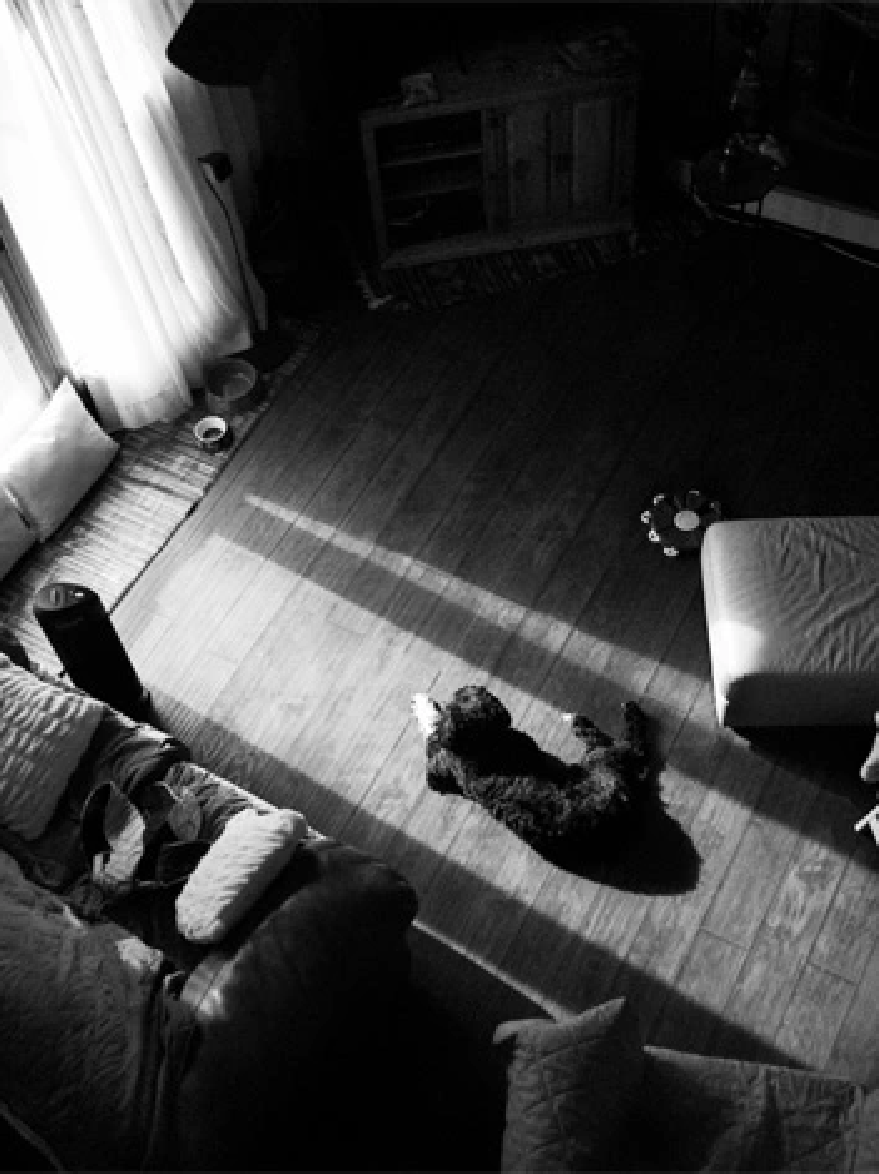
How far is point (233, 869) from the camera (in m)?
2.734
